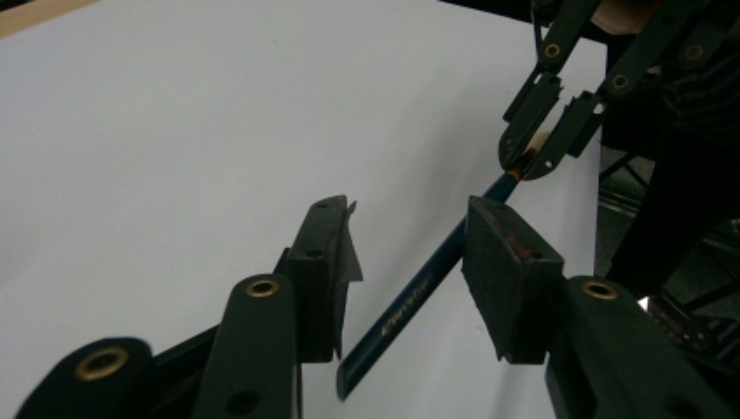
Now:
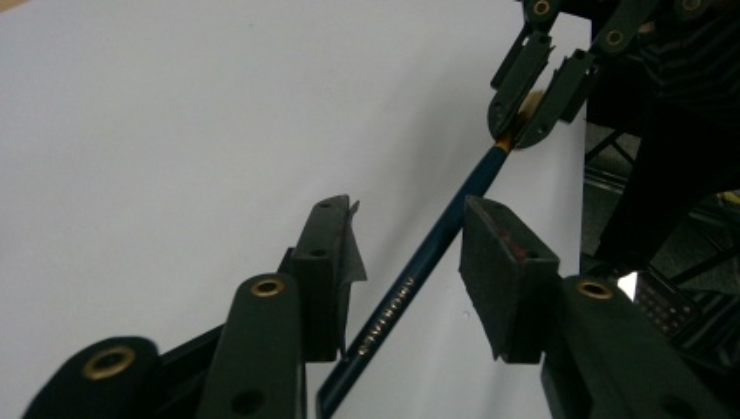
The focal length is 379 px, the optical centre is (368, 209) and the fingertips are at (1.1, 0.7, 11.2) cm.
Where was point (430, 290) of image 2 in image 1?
[439, 304]
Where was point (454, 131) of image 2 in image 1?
[470, 151]
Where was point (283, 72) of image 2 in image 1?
[303, 87]
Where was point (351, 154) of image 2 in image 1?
[365, 169]
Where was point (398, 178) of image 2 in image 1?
[411, 194]
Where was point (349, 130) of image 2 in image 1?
[365, 145]
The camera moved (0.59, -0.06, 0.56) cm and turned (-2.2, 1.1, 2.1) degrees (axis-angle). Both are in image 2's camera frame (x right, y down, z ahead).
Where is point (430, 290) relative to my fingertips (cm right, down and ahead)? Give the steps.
Match in image 1: (439, 304)
Lens distortion: small
With the camera's turn undone = (439, 304) rotated by (2.2, -1.1, -2.1) degrees = (434, 286)
Disparity in x = 434 − 430 = 4 px, too small to triangulate
Depth by eye ≈ 19.6 cm
Right of the camera = (x − centre x) × depth ÷ focal length = (430 − 368) × 19.6 ÷ 379 = 3.2 cm
Down from the camera = (y − centre y) × depth ÷ focal length = (290 − 209) × 19.6 ÷ 379 = 4.2 cm
From the fingertips = (right, down, depth) − fingertips = (3.2, 4.2, 19.6) − (1.1, 0.7, 11.2) = (2.1, 3.5, 8.4) cm
If I closed now, would that point be between the fingertips? no
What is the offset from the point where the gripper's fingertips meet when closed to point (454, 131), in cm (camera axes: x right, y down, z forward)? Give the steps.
Match in image 1: (470, 151)
Lens distortion: small
With the camera's turn undone = (470, 151) rotated by (2.2, -1.1, -2.1) degrees = (460, 133)
Disparity in x = 460 − 454 = 6 px, too small to triangulate
Depth by eye ≈ 28.2 cm
Right of the camera = (x − centre x) × depth ÷ focal length = (454 − 368) × 28.2 ÷ 379 = 6.4 cm
Down from the camera = (y − centre y) × depth ÷ focal length = (131 − 209) × 28.2 ÷ 379 = -5.8 cm
From the fingertips = (right, down, depth) − fingertips = (6.4, -5.8, 28.2) − (1.1, 0.7, 11.2) = (5.3, -6.5, 17.0) cm
If I closed now, would that point be between the fingertips? no
